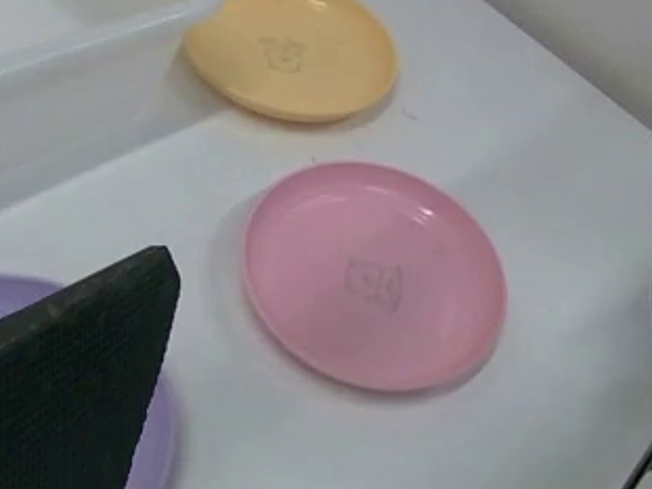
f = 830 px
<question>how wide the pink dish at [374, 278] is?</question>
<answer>approx. 0.196 m</answer>
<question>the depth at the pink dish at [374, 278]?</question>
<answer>approx. 0.613 m</answer>
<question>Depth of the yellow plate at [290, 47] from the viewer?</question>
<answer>approx. 0.763 m</answer>
